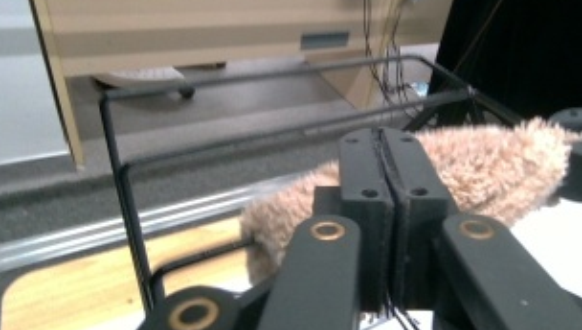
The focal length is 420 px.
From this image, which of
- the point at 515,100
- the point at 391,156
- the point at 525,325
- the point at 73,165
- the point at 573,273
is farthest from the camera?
the point at 515,100

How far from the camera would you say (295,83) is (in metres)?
2.036

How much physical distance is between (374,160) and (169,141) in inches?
61.22

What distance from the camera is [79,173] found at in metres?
1.405

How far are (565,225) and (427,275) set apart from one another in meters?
0.585

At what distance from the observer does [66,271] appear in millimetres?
446

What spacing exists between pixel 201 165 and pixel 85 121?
1.658 ft

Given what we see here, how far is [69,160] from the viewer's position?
1.384m

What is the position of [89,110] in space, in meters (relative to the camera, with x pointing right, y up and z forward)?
(-0.776, 0.215, 1.668)

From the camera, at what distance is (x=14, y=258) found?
1148 mm

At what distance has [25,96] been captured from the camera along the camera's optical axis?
120.7cm

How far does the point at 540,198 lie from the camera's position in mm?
125

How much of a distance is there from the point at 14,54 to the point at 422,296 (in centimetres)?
132.3

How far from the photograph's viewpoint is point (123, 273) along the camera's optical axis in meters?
0.448

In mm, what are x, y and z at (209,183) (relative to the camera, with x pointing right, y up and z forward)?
(-267, -58, 1424)

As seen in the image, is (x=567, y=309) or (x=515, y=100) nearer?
(x=567, y=309)
